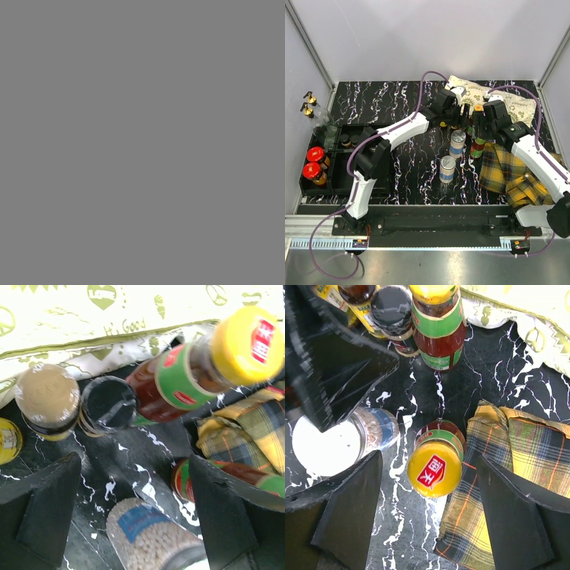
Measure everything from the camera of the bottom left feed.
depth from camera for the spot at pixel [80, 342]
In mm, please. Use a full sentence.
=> The spot at pixel [80, 342] appears at a camera distance of 224 mm.
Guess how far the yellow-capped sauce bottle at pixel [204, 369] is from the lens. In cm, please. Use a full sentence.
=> Measured from the camera, the yellow-capped sauce bottle at pixel [204, 369] is 11.2 cm away.
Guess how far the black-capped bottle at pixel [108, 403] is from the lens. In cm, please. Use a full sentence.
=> Relative to the camera, the black-capped bottle at pixel [108, 403] sits at a depth of 15.9 cm.
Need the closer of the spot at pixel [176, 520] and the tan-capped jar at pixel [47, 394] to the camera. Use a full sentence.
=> Of the spot at pixel [176, 520] and the tan-capped jar at pixel [47, 394], the camera is closer to the tan-capped jar at pixel [47, 394].
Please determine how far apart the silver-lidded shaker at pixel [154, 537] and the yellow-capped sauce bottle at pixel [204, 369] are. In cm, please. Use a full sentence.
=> The actual distance between the silver-lidded shaker at pixel [154, 537] and the yellow-capped sauce bottle at pixel [204, 369] is close to 12.3 cm.
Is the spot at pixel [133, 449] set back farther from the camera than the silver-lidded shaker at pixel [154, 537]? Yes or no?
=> Yes
